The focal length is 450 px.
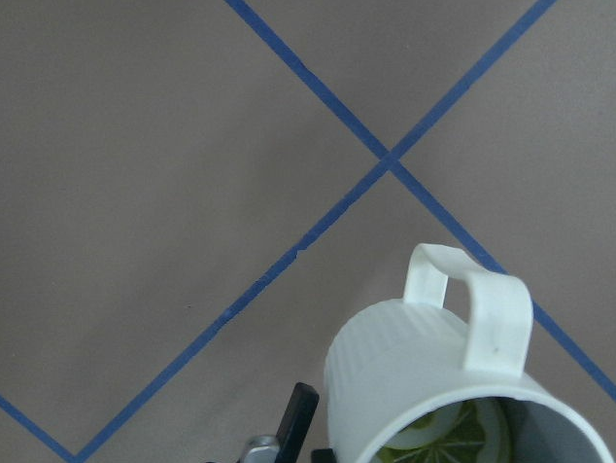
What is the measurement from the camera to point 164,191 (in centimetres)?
36.3

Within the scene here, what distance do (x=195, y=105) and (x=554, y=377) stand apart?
0.372 meters

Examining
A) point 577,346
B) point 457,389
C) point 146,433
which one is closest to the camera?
point 457,389

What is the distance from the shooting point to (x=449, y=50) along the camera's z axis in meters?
0.337

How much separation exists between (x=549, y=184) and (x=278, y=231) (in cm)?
21.6

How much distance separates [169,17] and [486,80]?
0.242 meters

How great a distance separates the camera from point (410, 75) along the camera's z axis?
0.341 metres

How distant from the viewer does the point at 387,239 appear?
0.365 metres

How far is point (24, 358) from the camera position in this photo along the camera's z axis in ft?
1.295

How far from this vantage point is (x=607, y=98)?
34.0 centimetres

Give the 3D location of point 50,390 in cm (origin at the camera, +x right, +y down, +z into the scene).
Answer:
(-23.0, 14.1, 40.0)

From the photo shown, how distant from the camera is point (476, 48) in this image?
1.103ft

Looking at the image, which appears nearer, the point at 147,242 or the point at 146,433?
the point at 147,242

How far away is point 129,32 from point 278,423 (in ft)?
1.124

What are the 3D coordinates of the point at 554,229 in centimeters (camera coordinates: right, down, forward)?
(19.6, -0.2, 36.0)

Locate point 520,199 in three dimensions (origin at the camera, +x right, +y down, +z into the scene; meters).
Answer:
(0.167, -0.025, 0.356)

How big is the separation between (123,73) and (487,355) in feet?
1.070

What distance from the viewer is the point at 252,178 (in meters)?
0.359

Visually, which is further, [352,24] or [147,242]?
[147,242]

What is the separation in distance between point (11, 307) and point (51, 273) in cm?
5.0

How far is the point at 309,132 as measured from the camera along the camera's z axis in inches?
13.83

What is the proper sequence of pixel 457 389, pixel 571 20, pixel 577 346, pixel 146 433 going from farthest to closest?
1. pixel 146 433
2. pixel 577 346
3. pixel 571 20
4. pixel 457 389

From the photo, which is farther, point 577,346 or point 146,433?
point 146,433
